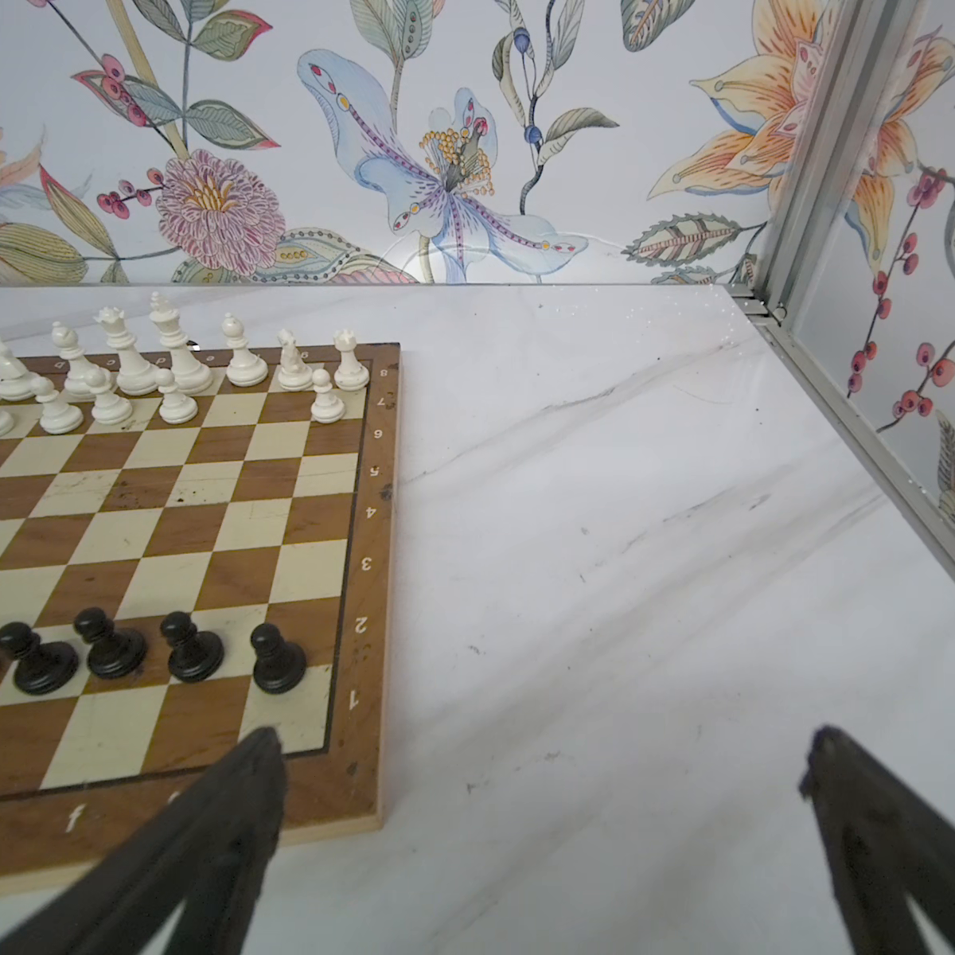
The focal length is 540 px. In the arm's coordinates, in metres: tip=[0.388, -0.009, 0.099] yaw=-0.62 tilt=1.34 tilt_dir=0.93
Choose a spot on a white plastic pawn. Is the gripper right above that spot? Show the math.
White plastic pawn: at (177, 409)
Going straight down, the gripper lands at: (518, 898)
Offset right in the picture ≈ -0.171 m
Offset up in the picture ≈ 0.175 m
Picture right, in the arm's axes = (cos(yaw), sin(yaw)) = (cos(-0.62), sin(-0.62)) = (0.814, -0.581)
Picture up, in the arm's axes = (-sin(yaw), cos(yaw)) = (0.581, 0.814)
Move = offset right × picture right + offset up × picture up = -0.171 × (0.814, -0.581) + 0.175 × (0.581, 0.814) = (-0.038, 0.242) m
Target = tip + move = (0.388, -0.009) + (-0.038, 0.242) = (0.350, 0.233) m
Length of the move = √((-0.038)² + 0.242²) = 0.245 m
Lined up (within 0.02 m)? 0.245 ≥ 0.02, so no
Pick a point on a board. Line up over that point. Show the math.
Board: at (224, 515)
Going straight down, the gripper lands at: (518, 898)
Offset right in the picture ≈ -0.125 m
Offset up in the picture ≈ 0.117 m
Picture right, in the arm's axes = (cos(yaw), sin(yaw)) = (cos(-0.62), sin(-0.62)) = (0.814, -0.581)
Picture up, in the arm's axes = (-sin(yaw), cos(yaw)) = (0.581, 0.814)
Move = offset right × picture right + offset up × picture up = -0.125 × (0.814, -0.581) + 0.117 × (0.581, 0.814) = (-0.034, 0.168) m
Target = tip + move = (0.388, -0.009) + (-0.034, 0.168) = (0.354, 0.159) m
Length of the move = √((-0.034)² + 0.168²) = 0.171 m
Lined up before the move (within 0.02 m)? 0.171 ≥ 0.02, so no
